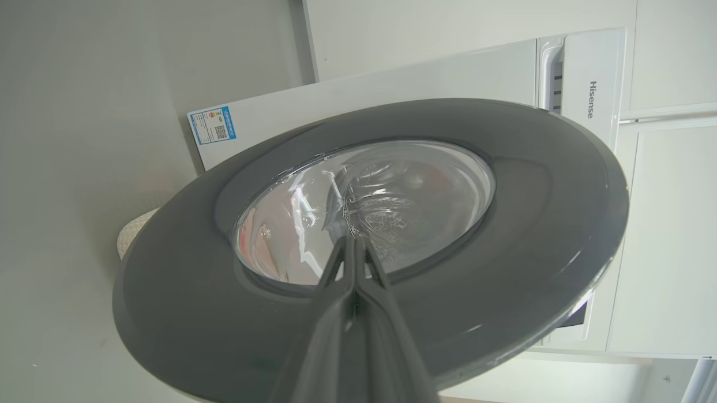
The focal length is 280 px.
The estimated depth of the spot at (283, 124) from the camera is 50.0 centimeters.
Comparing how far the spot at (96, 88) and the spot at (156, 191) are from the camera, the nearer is the spot at (96, 88).
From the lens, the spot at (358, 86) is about 44.4 centimeters away.
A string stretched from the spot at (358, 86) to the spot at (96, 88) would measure 43.8 centimeters.
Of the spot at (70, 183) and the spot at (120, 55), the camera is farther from the spot at (120, 55).
